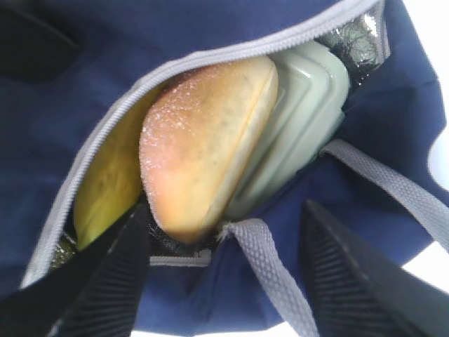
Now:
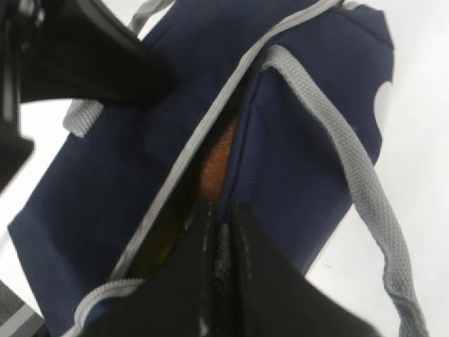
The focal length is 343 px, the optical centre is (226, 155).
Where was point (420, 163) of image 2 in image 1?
out of view
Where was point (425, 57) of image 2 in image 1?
out of view
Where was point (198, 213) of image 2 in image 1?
on the gripper
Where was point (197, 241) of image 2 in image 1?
on the gripper
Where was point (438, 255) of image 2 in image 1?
out of view
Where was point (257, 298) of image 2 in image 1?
on the gripper
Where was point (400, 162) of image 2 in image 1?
out of view
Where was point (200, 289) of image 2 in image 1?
on the gripper
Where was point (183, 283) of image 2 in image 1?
on the gripper
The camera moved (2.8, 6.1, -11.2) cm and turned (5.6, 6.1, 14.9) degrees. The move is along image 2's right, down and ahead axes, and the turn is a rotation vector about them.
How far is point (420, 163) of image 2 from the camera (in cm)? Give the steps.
In image 1: out of view, so can't triangulate
Estimated depth ~ 38.0 cm
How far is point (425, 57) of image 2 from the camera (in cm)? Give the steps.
In image 1: out of view, so can't triangulate
Estimated depth ~ 38.8 cm
